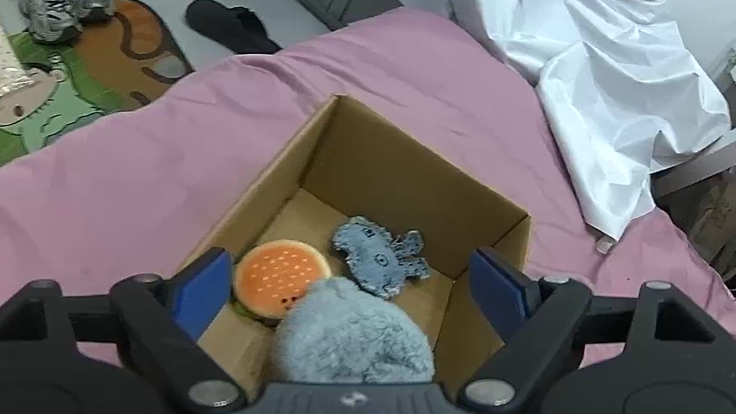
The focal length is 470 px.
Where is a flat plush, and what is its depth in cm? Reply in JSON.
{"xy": [380, 254], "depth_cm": 30.3}
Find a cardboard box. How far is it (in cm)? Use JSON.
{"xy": [419, 182], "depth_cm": 30.4}
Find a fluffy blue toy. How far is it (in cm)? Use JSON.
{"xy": [350, 333], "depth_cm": 21.2}
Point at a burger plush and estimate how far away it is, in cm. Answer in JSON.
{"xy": [277, 278], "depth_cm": 26.0}
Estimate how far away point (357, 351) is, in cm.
20.9
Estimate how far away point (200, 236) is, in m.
0.285
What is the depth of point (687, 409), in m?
0.046
